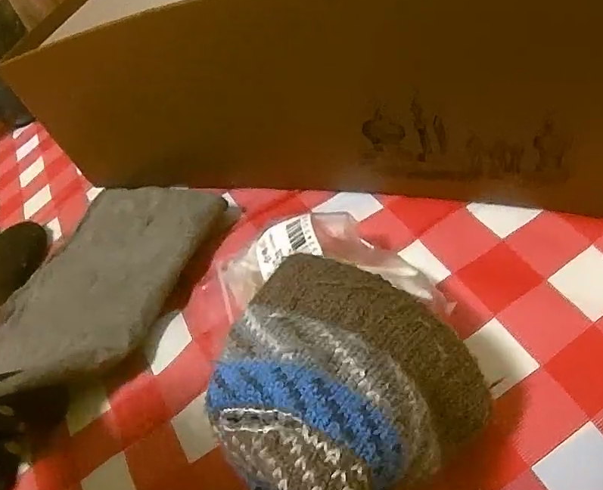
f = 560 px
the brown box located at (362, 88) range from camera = 220 mm
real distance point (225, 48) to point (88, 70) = 88 mm
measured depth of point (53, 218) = 385 mm
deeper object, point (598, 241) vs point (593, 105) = point (598, 241)
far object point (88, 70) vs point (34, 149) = point (34, 149)
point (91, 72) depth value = 273 mm
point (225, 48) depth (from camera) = 229 mm
